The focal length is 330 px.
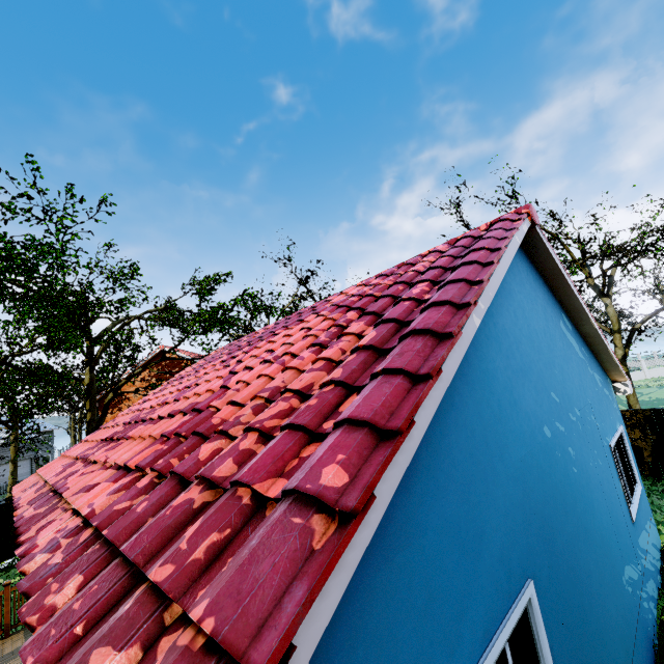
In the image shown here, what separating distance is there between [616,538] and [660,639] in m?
2.06

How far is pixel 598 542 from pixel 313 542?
5220mm

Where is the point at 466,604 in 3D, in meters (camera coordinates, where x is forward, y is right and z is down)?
(2.22, 0.90, 1.82)

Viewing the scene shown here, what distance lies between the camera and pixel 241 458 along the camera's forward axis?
92.9 inches

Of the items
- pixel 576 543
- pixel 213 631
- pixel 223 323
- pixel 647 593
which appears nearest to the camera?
pixel 213 631

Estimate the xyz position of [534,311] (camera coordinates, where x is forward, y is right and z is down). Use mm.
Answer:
(5086, 3107, -310)

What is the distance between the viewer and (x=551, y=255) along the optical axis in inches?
219

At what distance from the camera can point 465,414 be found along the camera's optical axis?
2.84 metres

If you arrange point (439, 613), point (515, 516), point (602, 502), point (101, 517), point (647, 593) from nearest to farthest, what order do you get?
point (439, 613) → point (101, 517) → point (515, 516) → point (602, 502) → point (647, 593)

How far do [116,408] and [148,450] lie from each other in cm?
2408

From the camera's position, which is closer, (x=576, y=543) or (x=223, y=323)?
(x=576, y=543)

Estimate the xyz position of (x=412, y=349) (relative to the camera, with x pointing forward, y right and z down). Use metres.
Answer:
(2.31, 0.56, 0.12)

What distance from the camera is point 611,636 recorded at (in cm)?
395

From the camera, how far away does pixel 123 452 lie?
4562 millimetres

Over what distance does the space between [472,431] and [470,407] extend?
0.67 feet

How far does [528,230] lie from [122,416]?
1000 centimetres

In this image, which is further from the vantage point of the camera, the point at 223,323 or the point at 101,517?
the point at 223,323

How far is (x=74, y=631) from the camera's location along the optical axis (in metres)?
1.60

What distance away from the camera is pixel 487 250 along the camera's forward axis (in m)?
3.73

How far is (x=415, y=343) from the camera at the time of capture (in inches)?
93.5

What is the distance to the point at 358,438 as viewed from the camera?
5.61ft

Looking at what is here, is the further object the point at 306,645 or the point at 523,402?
the point at 523,402

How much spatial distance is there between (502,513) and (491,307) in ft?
7.00
